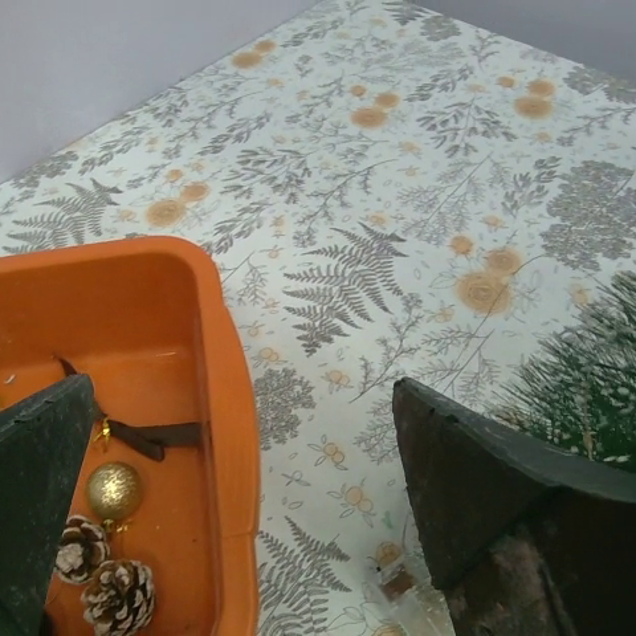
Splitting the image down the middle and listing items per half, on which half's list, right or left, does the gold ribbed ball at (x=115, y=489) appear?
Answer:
left
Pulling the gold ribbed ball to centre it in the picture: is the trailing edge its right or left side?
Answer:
left
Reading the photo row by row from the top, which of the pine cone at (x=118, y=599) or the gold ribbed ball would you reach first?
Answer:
the gold ribbed ball
